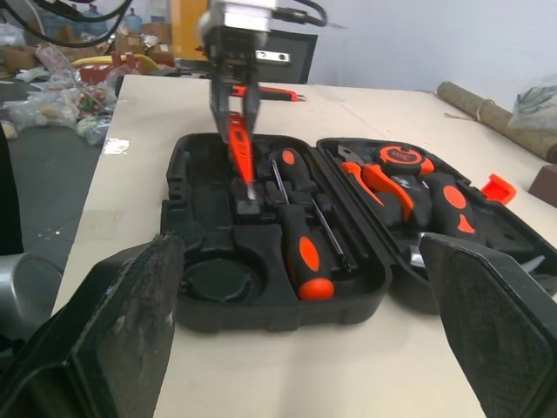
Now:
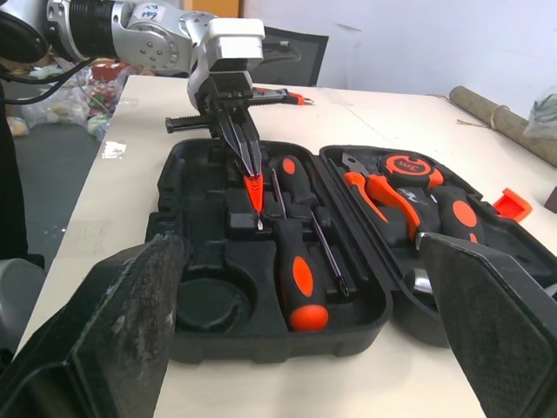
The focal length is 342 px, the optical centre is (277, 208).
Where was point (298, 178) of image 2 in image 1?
[298, 168]
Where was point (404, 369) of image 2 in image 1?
[403, 335]
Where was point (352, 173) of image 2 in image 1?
[349, 163]
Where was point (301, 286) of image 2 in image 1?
[308, 263]
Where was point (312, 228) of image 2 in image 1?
[314, 213]
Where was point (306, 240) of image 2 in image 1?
[309, 224]
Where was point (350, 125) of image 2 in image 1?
[343, 120]
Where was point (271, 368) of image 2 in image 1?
[283, 337]
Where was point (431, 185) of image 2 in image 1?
[422, 172]
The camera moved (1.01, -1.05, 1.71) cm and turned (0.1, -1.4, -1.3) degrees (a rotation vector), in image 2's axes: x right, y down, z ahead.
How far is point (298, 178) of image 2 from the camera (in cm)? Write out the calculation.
Match in image 1: (298, 168)
Lens distortion: small
Corrected for the turn = (298, 168) rotated by (-0.1, 1.4, 1.3) degrees = (307, 169)
Parallax in x = 307 − 298 = 9 px, too small to triangulate
Depth ≈ 31.4 cm
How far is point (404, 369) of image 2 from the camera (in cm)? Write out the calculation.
Match in image 1: (403, 335)
Lens distortion: small
Corrected for the turn = (403, 335) rotated by (-0.1, 1.4, 1.3) degrees = (410, 340)
Parallax in y = 340 − 369 = -29 px
Pixels from centre = 340 − 208 = 132 px
Depth = (focal length × move down − pixels from centre × move ahead) / parallax = (342 × (-1.05) − 132 × 1.71) / (-29) = (-359.1 − 225.72) / (-29) = -584.82 / (-29) = 20.2 cm
